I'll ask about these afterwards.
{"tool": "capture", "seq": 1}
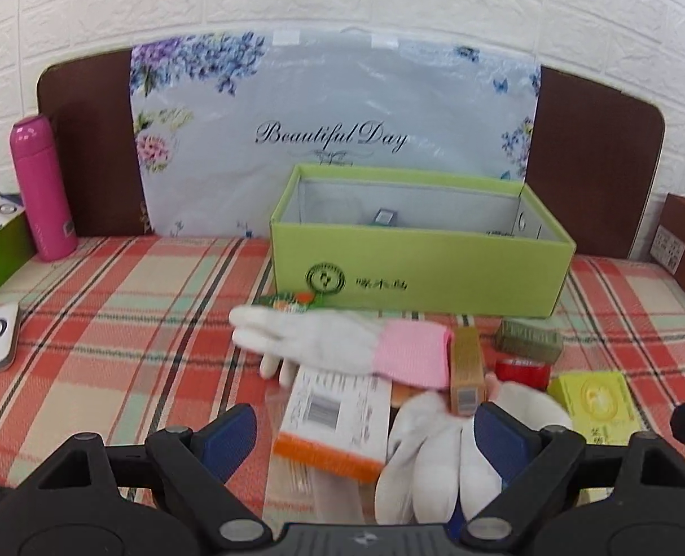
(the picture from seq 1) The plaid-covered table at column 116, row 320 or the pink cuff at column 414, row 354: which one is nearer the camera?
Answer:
pink cuff
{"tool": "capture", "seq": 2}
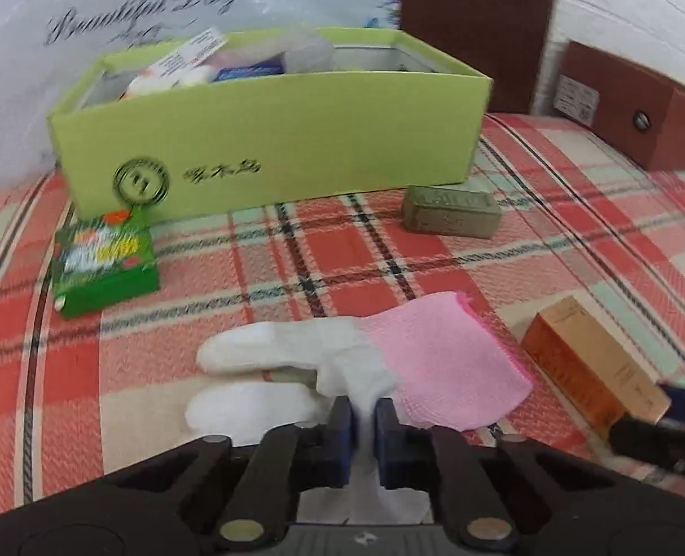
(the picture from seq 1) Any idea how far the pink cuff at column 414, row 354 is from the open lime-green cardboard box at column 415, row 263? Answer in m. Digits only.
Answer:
0.098
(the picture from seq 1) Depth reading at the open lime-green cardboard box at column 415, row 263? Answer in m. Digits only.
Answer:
0.366
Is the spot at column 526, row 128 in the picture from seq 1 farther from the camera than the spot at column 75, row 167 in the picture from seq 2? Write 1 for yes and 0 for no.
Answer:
1
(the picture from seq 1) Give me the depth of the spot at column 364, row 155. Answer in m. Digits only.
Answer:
0.478
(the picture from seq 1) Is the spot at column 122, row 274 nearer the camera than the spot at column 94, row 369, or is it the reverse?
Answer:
spot at column 94, row 369
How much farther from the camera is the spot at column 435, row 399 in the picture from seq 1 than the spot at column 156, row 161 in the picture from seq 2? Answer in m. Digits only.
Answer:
0.057
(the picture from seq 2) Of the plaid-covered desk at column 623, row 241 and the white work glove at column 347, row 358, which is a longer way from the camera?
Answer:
plaid-covered desk
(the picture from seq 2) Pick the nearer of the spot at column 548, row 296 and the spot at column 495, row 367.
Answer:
spot at column 495, row 367
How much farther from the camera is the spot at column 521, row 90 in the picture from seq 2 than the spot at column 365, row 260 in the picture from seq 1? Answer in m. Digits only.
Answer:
0.089
